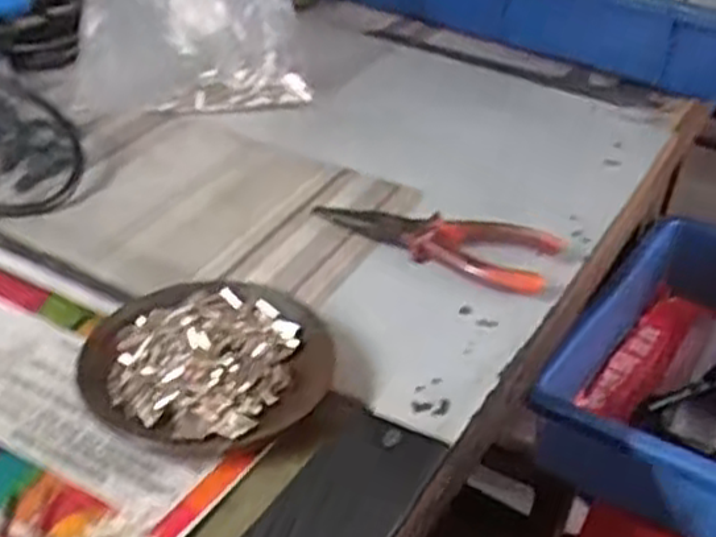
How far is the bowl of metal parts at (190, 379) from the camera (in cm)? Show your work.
Edge pixels: (75, 367), (335, 367)
Real size across the view ≈ 12.3 cm
Size in the image = 335 - 75 = 260 px
Focal length ≈ 900 px
Distance = focal length * real size / size in the image = 900 * 12.3 / 260 = 42.6 cm
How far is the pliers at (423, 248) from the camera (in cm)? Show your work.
Edge pixels: (327, 207), (555, 256)
Real size across the view ≈ 13.9 cm
Size in the image = sqrt((555 - 327)^2 + (256 - 207)^2) = 233 px
Distance = focal length * real size / size in the image = 900 * 13.9 / 233 = 53.7 cm
